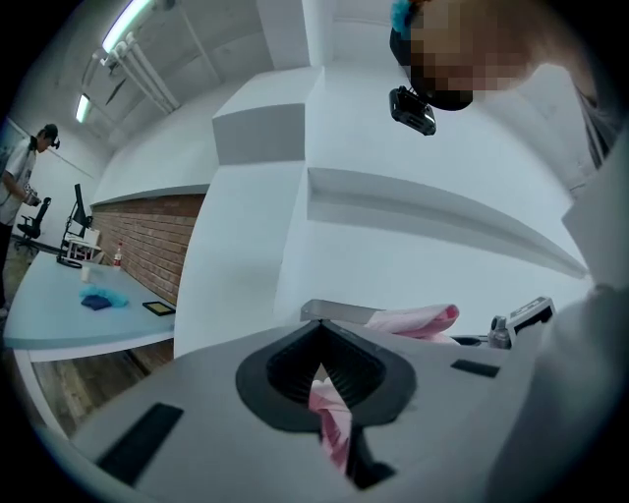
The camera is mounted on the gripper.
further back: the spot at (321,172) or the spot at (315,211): spot at (315,211)
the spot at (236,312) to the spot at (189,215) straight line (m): 0.746
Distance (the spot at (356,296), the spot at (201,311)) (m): 0.561
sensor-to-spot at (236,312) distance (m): 0.393
